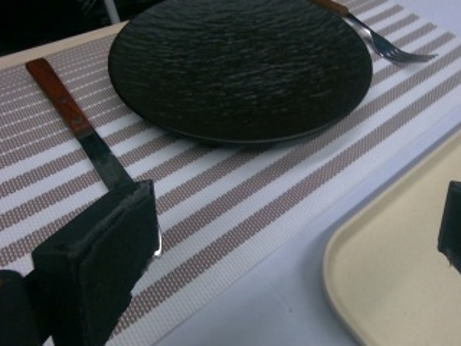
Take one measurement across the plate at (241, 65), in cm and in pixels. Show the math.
Real size ≈ 19.8 cm
Edge pixels: (110, 72), (372, 72)
Size in pixels = 372 - 110 = 262 px
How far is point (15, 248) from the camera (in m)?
0.170
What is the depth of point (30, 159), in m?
0.204
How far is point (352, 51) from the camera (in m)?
0.268
